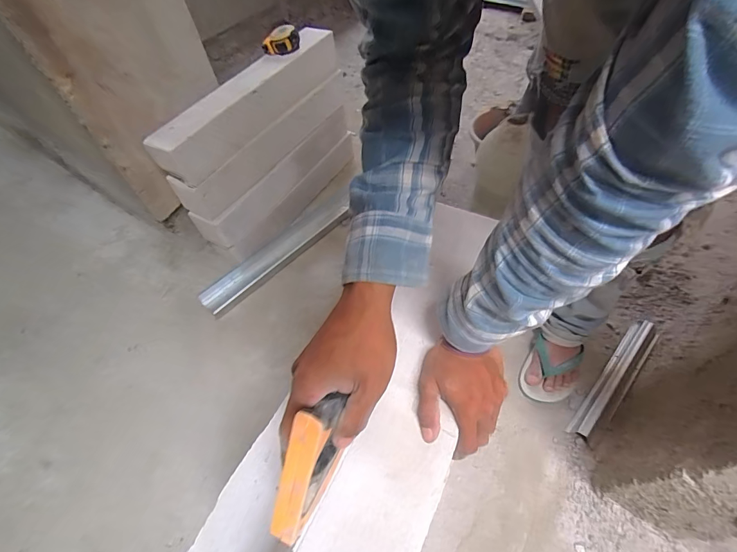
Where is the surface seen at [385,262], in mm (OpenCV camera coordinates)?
(13, -11, 294)

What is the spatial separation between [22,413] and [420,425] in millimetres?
984

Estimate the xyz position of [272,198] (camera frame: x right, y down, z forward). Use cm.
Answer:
(-27.5, -22.3, 104.9)

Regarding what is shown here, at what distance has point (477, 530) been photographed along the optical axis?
26.83 inches

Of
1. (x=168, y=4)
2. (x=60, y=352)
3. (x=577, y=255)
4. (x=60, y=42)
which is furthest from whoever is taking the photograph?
(x=60, y=352)

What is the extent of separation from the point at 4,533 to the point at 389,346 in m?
0.952

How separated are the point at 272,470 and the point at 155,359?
688mm

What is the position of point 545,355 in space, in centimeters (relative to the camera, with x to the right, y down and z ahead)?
(39.2, 17.7, 81.8)

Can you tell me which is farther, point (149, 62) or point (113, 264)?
point (113, 264)

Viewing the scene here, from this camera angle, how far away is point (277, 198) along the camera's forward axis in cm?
106.7

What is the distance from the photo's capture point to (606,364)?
0.840 meters

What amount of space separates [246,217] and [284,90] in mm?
358

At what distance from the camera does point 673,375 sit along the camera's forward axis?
65.1cm

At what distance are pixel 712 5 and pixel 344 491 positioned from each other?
1.400 ft

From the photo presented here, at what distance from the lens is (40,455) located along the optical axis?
79.9 cm

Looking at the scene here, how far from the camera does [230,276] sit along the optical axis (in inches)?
40.70

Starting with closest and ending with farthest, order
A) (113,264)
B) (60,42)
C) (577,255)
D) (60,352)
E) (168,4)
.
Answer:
(577,255), (60,42), (168,4), (60,352), (113,264)

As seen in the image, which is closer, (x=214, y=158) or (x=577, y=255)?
(x=577, y=255)

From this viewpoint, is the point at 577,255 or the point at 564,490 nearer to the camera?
the point at 577,255

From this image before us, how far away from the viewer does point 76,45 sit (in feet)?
2.247

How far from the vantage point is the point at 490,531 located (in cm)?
67.8

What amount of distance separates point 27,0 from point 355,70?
4.324 feet

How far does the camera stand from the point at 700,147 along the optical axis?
152 millimetres
